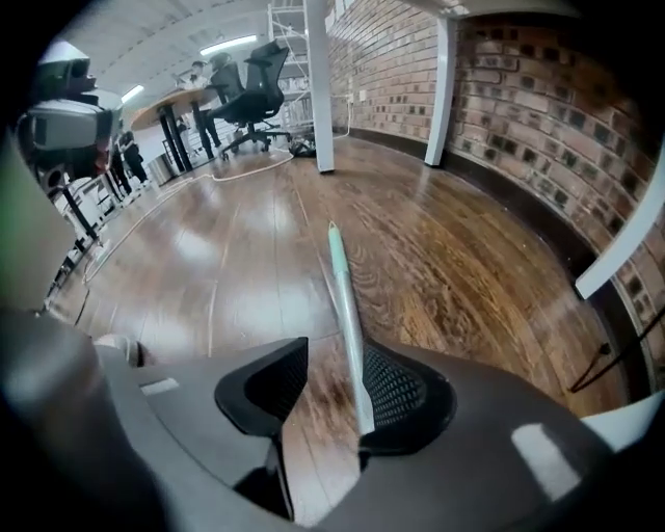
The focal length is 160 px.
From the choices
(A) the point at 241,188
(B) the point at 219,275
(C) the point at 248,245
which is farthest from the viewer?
(A) the point at 241,188

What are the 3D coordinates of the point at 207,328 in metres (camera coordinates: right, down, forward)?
(-0.169, 0.089, 0.165)

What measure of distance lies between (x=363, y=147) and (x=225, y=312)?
1.13 m

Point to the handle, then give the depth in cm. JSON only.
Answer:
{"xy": [341, 274], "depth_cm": 20.6}

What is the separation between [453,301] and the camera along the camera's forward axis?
0.18 metres

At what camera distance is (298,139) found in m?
0.68

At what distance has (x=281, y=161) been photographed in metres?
0.69

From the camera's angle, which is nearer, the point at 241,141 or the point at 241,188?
the point at 241,188

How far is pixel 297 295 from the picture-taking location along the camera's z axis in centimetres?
19.9

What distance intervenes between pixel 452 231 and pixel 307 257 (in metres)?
0.29

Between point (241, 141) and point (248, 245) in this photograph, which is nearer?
point (248, 245)

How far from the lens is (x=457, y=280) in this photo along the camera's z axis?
0.20 meters

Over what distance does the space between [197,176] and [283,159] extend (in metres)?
0.68

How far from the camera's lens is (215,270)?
233 mm

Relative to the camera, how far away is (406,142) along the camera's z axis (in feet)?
2.39

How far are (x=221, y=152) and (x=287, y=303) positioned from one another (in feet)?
5.05

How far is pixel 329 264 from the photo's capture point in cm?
23.2

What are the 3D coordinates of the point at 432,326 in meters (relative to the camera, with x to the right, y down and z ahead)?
(0.116, 0.077, 0.160)
